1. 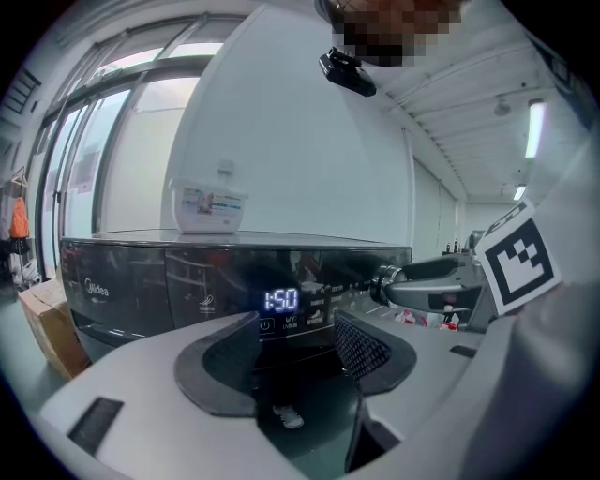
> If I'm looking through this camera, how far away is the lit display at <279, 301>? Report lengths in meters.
0.128 meters
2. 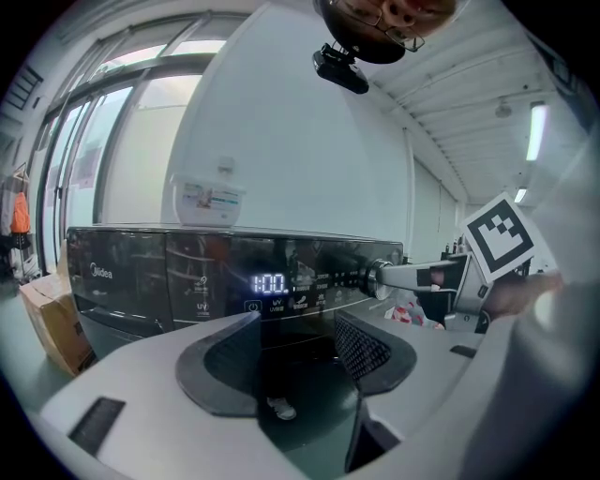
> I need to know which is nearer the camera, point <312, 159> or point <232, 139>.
point <232, 139>
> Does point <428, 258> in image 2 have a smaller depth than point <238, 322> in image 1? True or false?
false
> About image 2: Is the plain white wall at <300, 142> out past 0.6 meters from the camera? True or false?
true
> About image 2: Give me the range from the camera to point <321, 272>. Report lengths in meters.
0.166 meters
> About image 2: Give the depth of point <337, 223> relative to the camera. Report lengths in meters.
1.081 meters
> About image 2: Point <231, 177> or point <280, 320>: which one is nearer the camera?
point <280, 320>
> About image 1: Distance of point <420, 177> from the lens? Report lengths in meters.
1.837 meters
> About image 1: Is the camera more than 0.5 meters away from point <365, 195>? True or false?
true
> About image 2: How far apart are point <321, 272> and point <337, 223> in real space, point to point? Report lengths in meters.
0.973 meters
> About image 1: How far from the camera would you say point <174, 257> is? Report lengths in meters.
0.093 meters
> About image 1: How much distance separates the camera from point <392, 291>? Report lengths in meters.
0.157 meters
